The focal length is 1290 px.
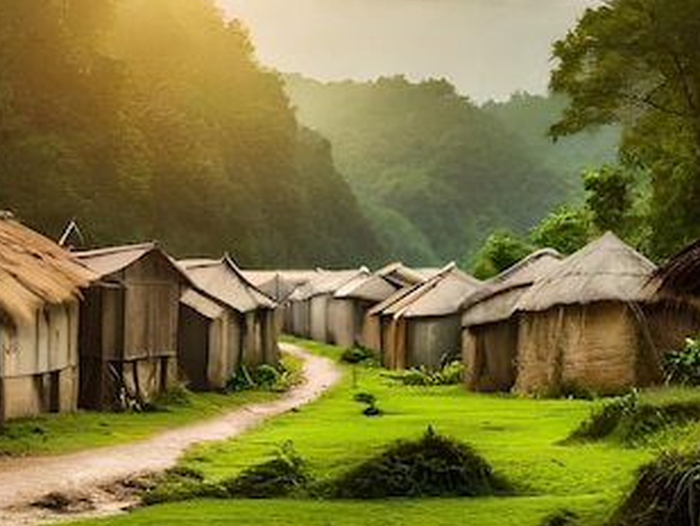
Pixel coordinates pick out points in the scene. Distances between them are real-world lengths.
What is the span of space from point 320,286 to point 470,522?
5097 centimetres

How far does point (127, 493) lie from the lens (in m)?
16.1

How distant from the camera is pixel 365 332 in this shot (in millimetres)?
56736

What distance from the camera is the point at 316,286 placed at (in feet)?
213

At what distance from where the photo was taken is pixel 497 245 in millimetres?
60871

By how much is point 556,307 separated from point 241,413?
8345 mm

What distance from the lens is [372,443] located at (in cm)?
2070

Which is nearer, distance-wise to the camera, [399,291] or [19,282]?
[19,282]

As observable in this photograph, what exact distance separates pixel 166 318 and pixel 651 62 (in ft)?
53.0

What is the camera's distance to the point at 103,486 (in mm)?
16322

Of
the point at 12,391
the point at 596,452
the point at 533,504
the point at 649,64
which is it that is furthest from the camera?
the point at 649,64

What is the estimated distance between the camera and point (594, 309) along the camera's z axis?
3119 cm

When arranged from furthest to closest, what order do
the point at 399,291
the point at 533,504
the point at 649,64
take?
1. the point at 399,291
2. the point at 649,64
3. the point at 533,504

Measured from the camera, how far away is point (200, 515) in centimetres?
1412

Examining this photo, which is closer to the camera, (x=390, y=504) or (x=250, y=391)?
(x=390, y=504)

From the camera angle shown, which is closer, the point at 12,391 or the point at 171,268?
the point at 12,391

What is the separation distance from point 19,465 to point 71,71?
51694mm

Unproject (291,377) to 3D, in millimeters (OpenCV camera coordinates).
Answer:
(-1864, 3603, 40554)

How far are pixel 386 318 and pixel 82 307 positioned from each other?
24.0 metres

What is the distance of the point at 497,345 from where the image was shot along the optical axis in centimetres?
3538

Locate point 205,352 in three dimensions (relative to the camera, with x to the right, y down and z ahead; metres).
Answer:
(-3.85, 2.38, 34.05)

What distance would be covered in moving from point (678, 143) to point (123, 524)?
30892 mm

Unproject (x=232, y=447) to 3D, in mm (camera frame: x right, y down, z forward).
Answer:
(-1925, 3013, 20951)
